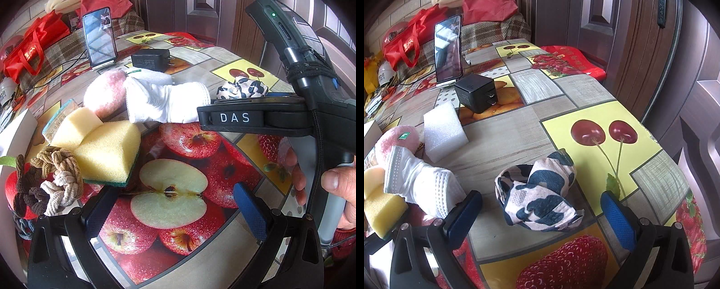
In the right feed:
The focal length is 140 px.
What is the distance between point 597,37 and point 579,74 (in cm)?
39.3

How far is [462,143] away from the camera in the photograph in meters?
0.139

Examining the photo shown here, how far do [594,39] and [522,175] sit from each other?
615mm

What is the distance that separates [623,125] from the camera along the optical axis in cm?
15.6

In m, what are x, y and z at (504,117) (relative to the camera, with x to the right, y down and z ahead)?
(-0.048, -0.035, 0.172)

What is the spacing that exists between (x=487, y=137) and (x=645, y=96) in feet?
1.045

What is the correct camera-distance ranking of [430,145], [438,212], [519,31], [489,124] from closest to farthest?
[438,212], [430,145], [489,124], [519,31]

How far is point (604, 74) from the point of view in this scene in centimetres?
46.2

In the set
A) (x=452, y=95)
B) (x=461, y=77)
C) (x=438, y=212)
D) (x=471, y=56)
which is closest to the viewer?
(x=438, y=212)

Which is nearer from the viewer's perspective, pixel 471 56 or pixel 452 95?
pixel 452 95

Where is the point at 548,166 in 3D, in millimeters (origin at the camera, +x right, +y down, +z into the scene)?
(4, 14, 90)

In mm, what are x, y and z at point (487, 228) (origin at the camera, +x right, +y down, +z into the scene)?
(-43, 66, 91)

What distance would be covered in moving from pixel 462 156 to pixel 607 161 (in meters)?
0.149

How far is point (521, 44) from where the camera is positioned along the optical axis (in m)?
0.394

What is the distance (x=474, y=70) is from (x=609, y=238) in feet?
1.264

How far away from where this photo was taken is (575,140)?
14.6 centimetres

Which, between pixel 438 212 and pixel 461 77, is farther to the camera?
pixel 461 77

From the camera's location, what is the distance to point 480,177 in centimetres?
12.0

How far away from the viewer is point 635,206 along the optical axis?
3.83 inches

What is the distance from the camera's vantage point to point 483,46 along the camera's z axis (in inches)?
16.34

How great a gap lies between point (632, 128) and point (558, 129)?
0.096 meters

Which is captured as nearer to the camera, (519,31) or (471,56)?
(471,56)

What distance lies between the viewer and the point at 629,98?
28.5 centimetres
